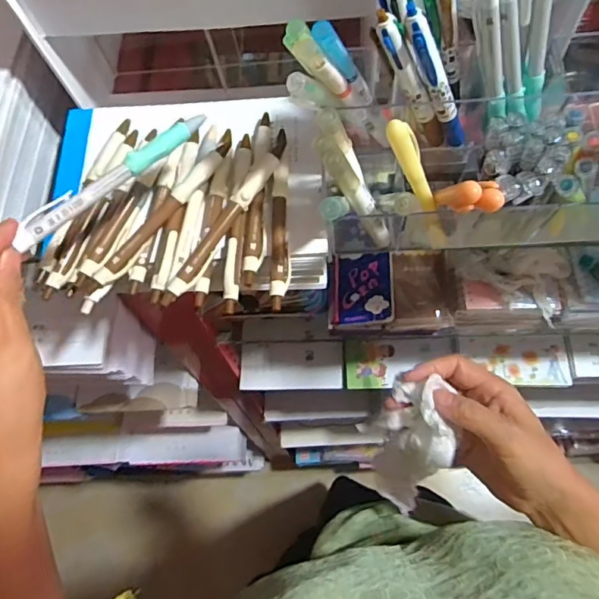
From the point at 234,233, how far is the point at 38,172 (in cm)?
19.8

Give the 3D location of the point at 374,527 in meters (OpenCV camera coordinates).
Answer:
(0.073, 0.219, 0.502)

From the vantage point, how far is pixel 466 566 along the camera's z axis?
33.5 centimetres

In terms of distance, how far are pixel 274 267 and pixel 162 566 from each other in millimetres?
1217

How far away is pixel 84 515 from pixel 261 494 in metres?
0.421

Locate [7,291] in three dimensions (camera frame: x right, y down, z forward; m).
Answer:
(-0.157, -0.005, 0.286)

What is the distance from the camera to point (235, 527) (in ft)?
4.398

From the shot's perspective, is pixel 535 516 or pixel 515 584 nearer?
pixel 515 584

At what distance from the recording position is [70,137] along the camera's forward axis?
0.420 metres

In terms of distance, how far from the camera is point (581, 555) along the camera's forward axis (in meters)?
0.323

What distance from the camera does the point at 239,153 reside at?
0.395 m

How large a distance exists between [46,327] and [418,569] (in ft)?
1.212

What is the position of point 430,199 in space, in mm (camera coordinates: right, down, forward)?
(94, -73, 360)

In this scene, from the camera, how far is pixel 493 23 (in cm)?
27.2

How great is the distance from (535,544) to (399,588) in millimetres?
92

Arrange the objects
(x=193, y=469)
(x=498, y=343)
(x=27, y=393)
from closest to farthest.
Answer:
1. (x=27, y=393)
2. (x=498, y=343)
3. (x=193, y=469)

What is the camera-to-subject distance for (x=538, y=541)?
13.08 inches

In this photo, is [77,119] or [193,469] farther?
[193,469]

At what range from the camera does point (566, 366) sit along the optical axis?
673 mm

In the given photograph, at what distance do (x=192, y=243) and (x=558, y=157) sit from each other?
0.248m

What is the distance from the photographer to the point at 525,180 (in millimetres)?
308

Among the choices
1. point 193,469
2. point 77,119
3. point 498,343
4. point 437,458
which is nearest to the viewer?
point 437,458

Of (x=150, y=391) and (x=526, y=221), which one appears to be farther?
(x=150, y=391)
